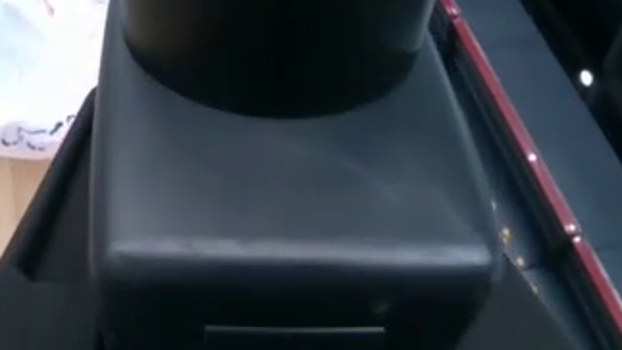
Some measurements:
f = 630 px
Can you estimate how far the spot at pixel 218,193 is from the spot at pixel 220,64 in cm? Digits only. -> 1.3
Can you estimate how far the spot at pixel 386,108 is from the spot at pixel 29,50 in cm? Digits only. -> 21.2
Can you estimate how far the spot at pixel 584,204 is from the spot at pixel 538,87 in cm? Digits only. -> 44.6
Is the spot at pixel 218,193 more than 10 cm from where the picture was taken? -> No.
